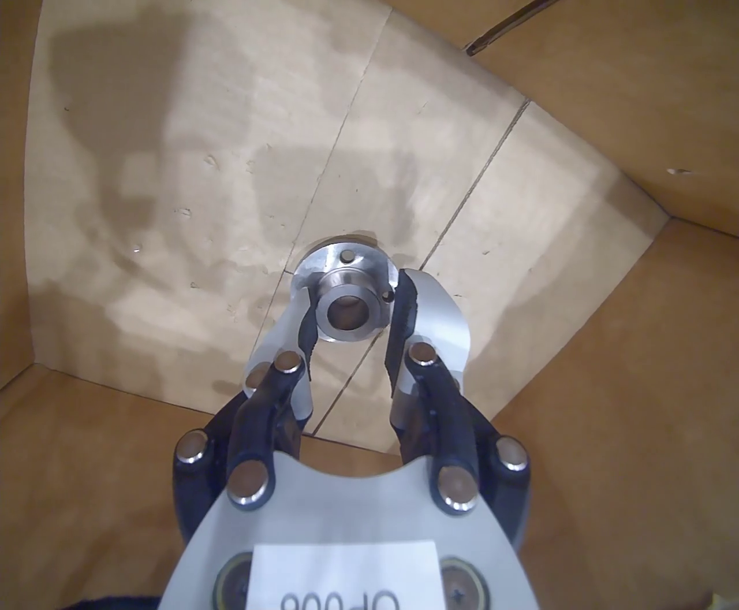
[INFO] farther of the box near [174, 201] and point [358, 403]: point [358, 403]
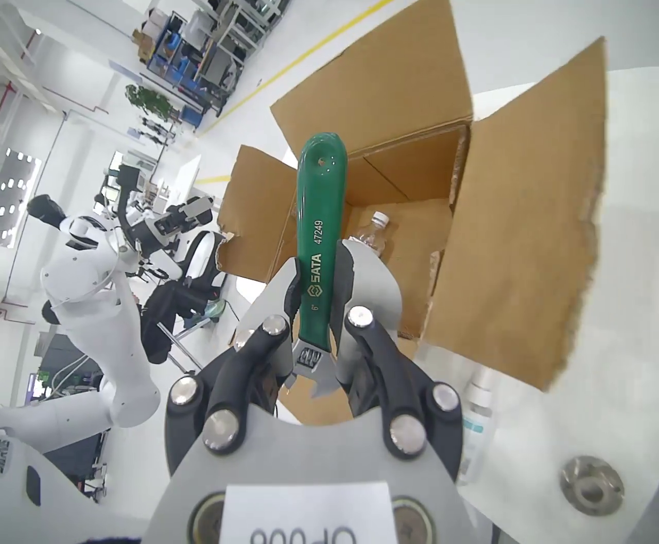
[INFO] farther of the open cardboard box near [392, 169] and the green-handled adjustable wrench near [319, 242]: the open cardboard box
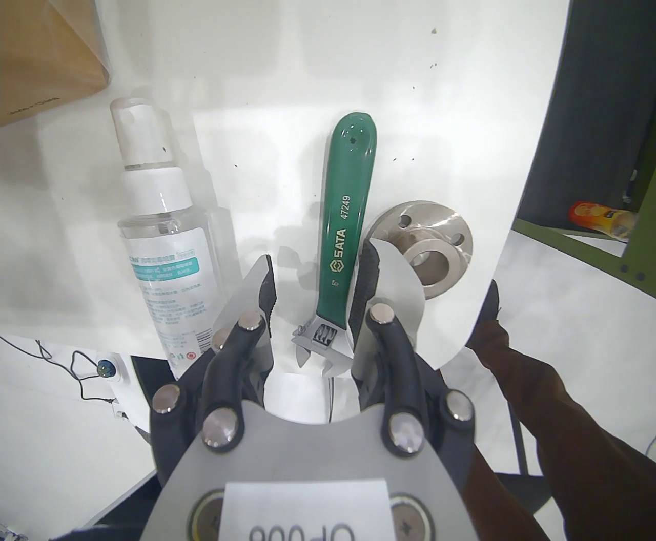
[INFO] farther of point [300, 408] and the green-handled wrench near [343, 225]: point [300, 408]
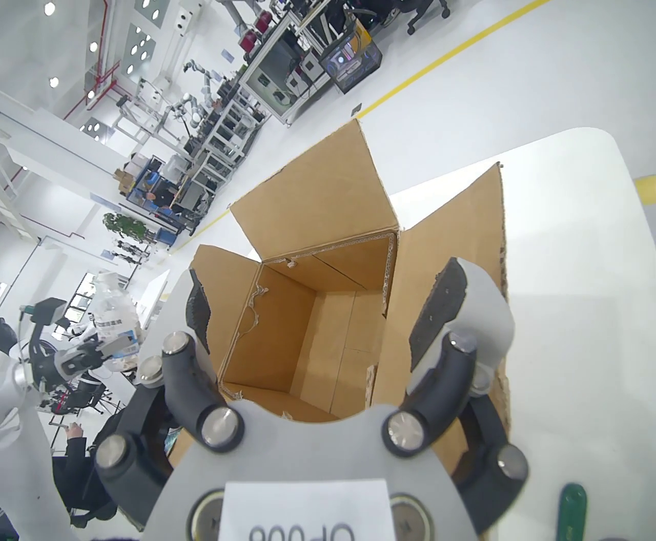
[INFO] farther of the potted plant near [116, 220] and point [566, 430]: the potted plant near [116, 220]
